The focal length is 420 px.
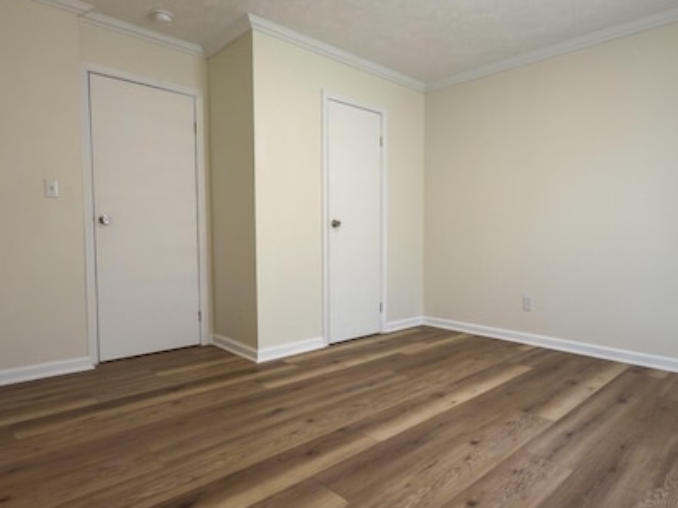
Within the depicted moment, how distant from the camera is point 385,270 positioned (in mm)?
3977

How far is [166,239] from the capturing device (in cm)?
352

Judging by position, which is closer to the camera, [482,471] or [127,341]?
[482,471]

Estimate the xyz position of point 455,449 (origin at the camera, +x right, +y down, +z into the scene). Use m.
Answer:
(0.52, 0.85, 1.75)

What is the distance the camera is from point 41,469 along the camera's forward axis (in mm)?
1815

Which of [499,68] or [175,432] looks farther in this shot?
[499,68]

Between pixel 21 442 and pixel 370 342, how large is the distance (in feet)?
7.58

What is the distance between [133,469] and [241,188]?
2022 millimetres

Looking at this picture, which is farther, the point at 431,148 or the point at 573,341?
the point at 431,148

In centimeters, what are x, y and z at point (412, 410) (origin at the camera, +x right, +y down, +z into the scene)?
(41, 83, 217)

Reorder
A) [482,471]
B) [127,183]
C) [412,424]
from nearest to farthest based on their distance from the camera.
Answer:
[482,471] < [412,424] < [127,183]

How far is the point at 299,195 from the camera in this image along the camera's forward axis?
3.34 meters

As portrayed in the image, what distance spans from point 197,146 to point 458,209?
2363 mm

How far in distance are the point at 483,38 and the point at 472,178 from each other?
1.19 meters

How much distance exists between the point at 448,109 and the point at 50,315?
359cm

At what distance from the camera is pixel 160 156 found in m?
3.47

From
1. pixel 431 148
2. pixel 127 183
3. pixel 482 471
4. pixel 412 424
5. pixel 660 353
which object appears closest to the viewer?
pixel 482 471

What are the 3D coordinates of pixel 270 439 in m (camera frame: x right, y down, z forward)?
(-0.29, 0.85, 1.95)

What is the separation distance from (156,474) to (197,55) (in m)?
3.13

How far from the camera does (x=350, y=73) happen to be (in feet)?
11.8

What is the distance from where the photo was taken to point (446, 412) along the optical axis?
2.12 meters

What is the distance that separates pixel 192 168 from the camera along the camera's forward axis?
142 inches

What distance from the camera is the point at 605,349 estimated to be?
9.47 ft
